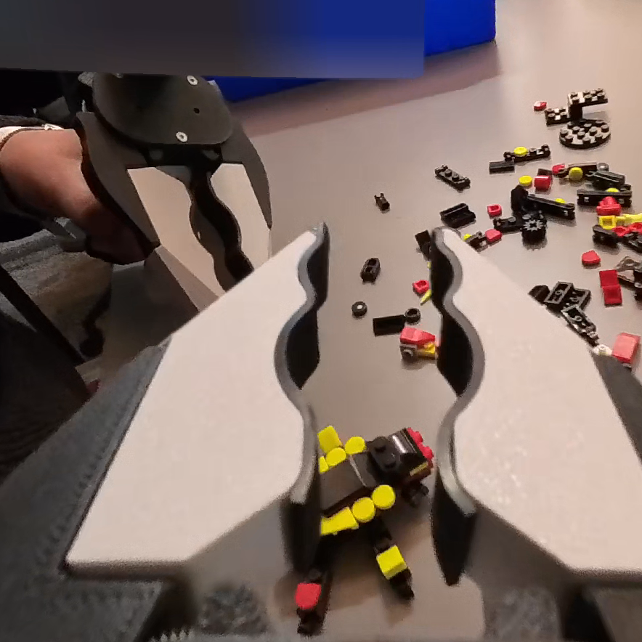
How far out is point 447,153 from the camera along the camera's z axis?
39.4 centimetres

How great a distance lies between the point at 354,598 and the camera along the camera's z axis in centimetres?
20.8

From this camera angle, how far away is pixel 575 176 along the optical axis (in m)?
0.33

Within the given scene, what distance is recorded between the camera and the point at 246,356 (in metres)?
0.09

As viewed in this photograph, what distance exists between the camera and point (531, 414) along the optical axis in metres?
0.08

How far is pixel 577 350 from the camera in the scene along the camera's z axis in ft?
0.29

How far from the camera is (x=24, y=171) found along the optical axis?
34.4 centimetres

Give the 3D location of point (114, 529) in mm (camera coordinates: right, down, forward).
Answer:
(-23, 23, 71)

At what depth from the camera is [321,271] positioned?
126 millimetres

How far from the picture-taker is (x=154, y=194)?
0.28 m
